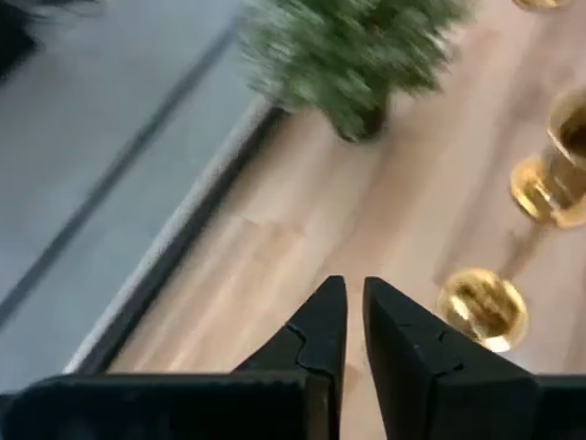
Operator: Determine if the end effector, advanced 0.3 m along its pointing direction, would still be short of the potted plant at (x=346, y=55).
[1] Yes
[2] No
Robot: [2] No
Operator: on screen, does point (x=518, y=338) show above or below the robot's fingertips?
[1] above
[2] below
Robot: [2] below
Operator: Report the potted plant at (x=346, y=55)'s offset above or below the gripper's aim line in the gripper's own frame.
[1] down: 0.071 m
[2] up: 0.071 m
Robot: [2] up: 0.071 m
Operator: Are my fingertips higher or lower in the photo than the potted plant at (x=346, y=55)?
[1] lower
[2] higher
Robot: [1] lower
